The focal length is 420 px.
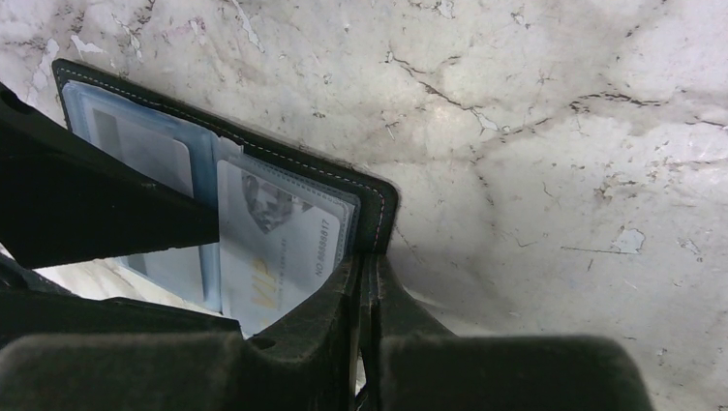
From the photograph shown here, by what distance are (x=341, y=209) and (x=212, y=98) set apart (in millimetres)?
64

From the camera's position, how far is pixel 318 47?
0.13 m

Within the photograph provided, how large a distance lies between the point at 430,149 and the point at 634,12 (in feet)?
0.19

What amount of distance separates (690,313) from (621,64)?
7.0 centimetres

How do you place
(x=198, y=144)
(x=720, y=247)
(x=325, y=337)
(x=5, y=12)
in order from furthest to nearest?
(x=5, y=12) > (x=198, y=144) > (x=720, y=247) > (x=325, y=337)

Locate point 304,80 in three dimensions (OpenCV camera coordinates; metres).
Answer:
(-0.019, -0.039, 0.133)

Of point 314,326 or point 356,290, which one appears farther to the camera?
point 356,290

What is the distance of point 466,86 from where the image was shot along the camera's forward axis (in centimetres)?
11.0

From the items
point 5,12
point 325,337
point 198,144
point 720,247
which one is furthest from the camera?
point 5,12

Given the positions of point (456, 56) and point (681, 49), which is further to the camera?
point (456, 56)

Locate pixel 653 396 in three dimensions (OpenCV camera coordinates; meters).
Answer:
(0.089, 0.058, 0.122)

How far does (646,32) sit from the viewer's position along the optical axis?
0.09m

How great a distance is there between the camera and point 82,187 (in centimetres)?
14.2

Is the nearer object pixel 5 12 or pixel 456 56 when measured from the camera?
pixel 456 56

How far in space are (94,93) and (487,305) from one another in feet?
0.56

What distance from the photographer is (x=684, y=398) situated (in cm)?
11.8

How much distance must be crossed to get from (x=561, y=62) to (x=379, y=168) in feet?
0.20

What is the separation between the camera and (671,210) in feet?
0.33

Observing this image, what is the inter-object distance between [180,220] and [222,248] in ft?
0.07

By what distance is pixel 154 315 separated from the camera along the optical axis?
4.75 inches

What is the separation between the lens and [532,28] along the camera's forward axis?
0.319 feet

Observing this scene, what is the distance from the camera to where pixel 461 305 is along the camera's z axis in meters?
0.14

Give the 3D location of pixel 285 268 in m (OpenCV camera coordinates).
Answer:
(-0.030, 0.024, 0.162)
